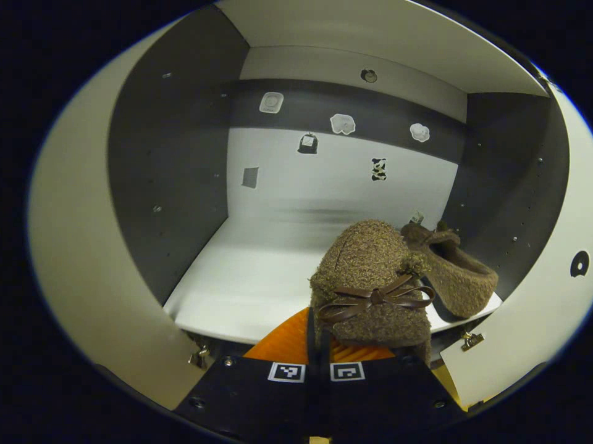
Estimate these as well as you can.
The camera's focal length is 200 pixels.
Q1. please estimate depth for the point at 295,83
I need it in inches.
A1. 10.5in.

Q2. Tell me the distance from the viewpoint to the white shoe cabinet @ 244,290. I need it in inches.
A2. 9.4in.

Q3. Which one is deeper in the image, the point at 258,201 or the point at 281,291?
A3. The point at 258,201.

Q4. What's the length of the vector from the white shoe cabinet @ 244,290 to the point at 195,281? I need it in inches.
A4. 2.8in.

Q5. Would the point at 239,189 be more than 7in from the camera in this shot? Yes or no?
A5. Yes.

Q6. how far past the point at 195,281 is the point at 272,221, depth-wise
I need it in inches.
A6. 6.8in.

Q7. So how far is the point at 352,192 from the point at 272,221? I need it in inches.
A7. 6.8in.

Q8. Now find how far the point at 239,189 is from the point at 281,291. I need it in inches.
A8. 9.3in.

